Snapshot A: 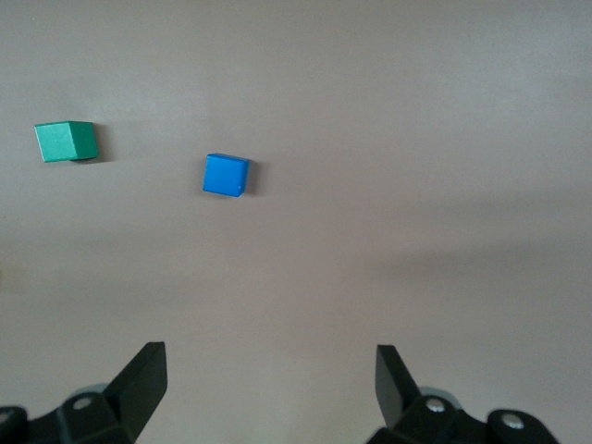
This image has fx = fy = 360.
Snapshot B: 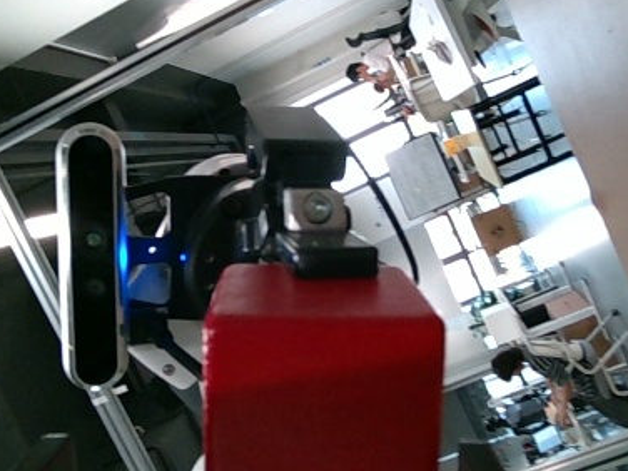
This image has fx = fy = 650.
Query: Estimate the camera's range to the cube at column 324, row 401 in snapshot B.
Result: around 0.115 metres
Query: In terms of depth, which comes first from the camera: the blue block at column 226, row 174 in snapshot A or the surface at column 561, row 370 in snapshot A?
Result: the blue block at column 226, row 174 in snapshot A
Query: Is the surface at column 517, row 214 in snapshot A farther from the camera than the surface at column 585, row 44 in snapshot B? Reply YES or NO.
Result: NO
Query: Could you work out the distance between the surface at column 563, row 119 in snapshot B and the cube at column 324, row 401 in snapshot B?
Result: around 1.222 metres
